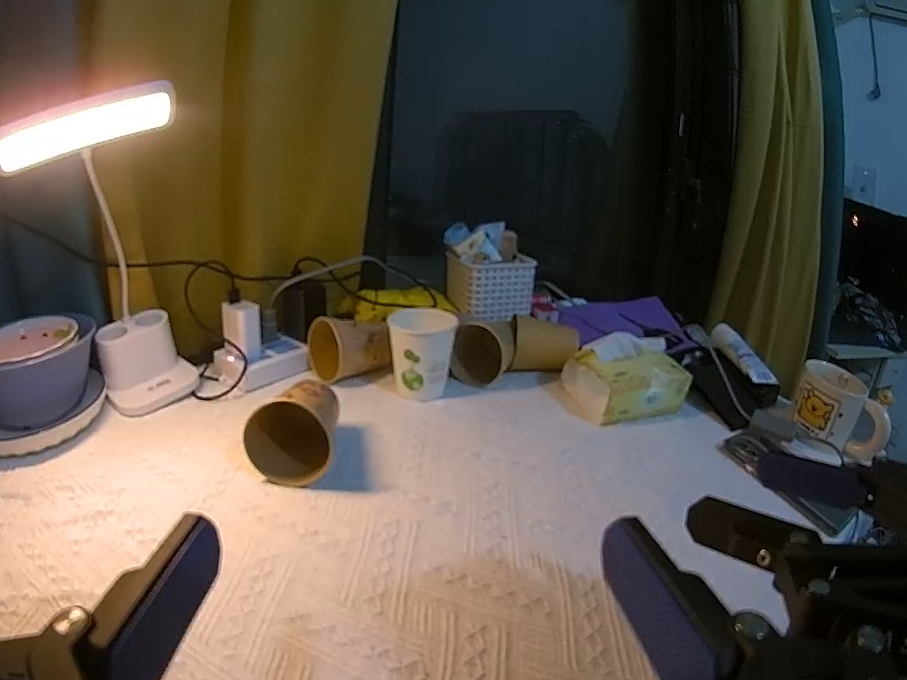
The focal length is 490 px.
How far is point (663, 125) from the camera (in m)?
0.94
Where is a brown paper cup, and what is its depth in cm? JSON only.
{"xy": [289, 432], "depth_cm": 39.7}
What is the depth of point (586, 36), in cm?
78.8
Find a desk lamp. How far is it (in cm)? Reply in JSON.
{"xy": [144, 372], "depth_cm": 47.3}
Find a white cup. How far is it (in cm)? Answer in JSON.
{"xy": [421, 336], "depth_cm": 46.8}
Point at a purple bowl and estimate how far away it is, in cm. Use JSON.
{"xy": [30, 393], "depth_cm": 34.5}
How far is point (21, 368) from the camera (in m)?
0.33
